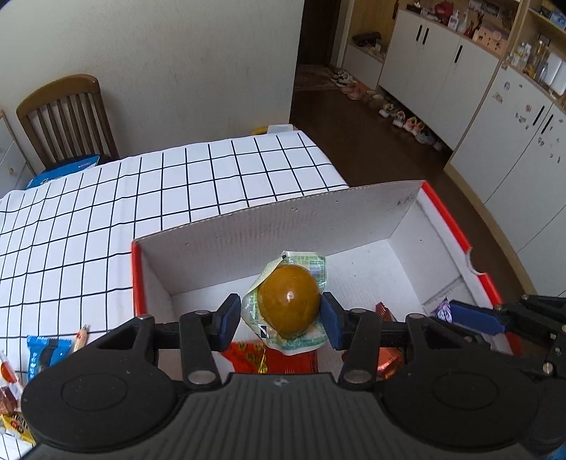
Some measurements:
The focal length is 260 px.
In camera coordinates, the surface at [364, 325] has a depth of 90 mm.
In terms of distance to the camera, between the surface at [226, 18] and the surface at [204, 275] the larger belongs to the surface at [226, 18].
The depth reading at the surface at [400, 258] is 295 mm.
